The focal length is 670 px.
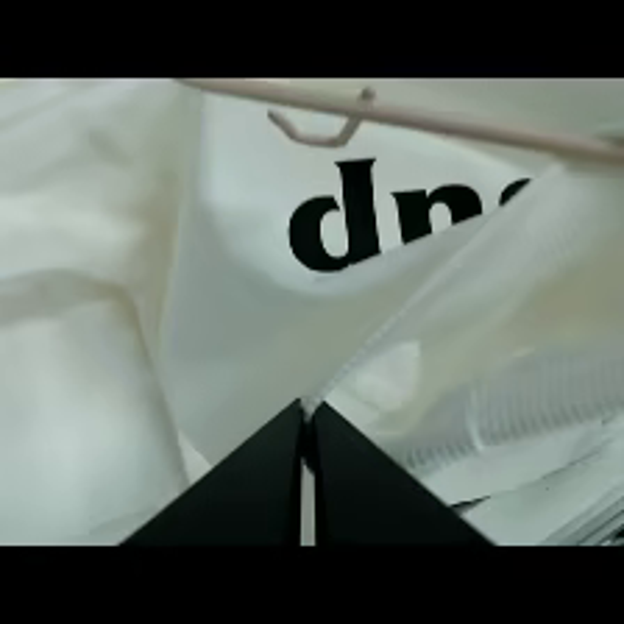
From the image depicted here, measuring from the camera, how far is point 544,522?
484 millimetres

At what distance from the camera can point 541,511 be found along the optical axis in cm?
48.1

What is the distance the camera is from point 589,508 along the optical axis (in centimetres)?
50.5

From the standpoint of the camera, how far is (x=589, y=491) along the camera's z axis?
50.3 cm

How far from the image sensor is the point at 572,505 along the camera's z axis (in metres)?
0.496
